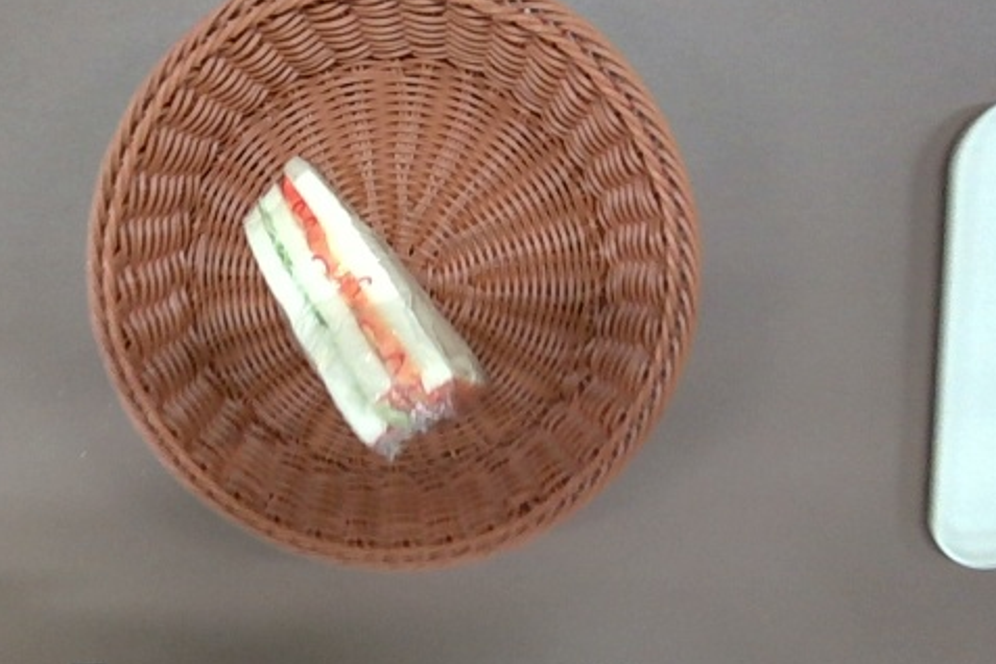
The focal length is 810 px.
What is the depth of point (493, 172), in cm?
40.8
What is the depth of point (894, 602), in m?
0.499
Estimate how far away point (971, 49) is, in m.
0.403
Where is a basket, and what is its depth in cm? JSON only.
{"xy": [477, 122], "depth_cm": 40.1}
